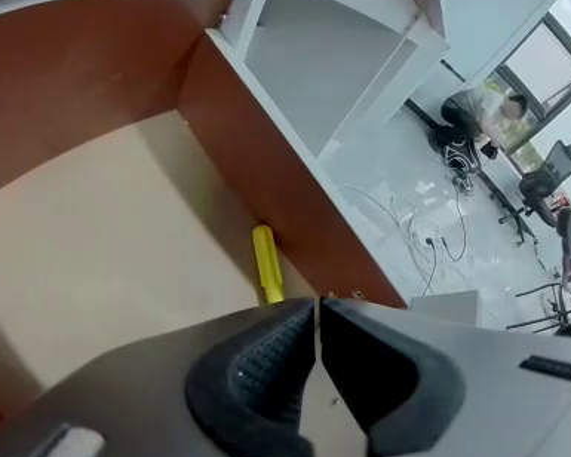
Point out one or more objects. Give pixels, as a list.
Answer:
- drawer (58, 255)

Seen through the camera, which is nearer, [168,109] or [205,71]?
[205,71]

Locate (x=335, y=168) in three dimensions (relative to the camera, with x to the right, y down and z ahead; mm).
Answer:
(249, -297, 1066)

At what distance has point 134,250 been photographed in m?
0.16

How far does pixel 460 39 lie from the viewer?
1300mm

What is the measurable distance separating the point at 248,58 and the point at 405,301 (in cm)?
87.6

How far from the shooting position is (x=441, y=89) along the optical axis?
70.56 inches

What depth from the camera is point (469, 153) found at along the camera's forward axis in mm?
1703

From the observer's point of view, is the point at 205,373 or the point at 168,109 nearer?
the point at 205,373

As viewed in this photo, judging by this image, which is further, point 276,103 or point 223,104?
point 276,103

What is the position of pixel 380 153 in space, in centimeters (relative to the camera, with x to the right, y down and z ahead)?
(60.9, -47.4, 130.6)

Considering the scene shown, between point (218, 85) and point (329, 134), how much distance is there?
0.61 metres

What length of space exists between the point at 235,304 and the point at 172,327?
0.177ft

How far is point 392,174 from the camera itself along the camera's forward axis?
1255 mm

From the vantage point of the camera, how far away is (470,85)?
152.4 cm

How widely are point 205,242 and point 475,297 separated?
0.722ft

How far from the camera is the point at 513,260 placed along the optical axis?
1.55 metres

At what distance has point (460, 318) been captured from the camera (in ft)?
0.43
